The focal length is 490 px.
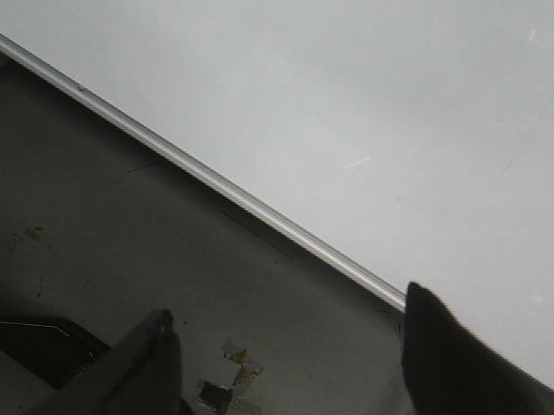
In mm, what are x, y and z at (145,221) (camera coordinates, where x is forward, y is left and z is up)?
(1162, 308, -33)

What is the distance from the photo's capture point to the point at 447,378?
89mm

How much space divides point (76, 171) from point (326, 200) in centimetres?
94.5

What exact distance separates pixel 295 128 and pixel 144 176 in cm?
87.8

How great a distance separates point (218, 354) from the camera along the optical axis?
1.060 metres

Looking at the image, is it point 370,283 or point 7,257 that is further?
point 7,257

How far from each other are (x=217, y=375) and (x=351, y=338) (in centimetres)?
30.4

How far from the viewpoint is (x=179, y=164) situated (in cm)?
46.4

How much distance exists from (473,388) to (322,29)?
311 mm

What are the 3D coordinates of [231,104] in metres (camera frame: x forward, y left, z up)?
(0.413, 0.038, 0.086)

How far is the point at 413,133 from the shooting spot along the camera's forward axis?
0.356 meters

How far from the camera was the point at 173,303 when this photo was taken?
3.587ft

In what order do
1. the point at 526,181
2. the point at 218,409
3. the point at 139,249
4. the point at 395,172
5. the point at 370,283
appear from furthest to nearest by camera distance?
the point at 139,249
the point at 218,409
the point at 370,283
the point at 395,172
the point at 526,181

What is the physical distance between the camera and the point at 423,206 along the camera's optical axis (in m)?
0.381

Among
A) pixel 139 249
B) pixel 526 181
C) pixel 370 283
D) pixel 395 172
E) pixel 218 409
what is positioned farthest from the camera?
pixel 139 249

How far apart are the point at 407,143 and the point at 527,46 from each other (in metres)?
0.098

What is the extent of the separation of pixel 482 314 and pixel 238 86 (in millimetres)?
275

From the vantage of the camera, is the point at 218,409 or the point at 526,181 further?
the point at 218,409

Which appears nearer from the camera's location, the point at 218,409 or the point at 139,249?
the point at 218,409

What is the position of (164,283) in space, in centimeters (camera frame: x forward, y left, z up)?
(110.8, 25.1, -17.0)

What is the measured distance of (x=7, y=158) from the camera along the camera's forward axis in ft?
3.929

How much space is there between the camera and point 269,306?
3.642ft

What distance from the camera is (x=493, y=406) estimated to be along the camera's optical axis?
0.072 m
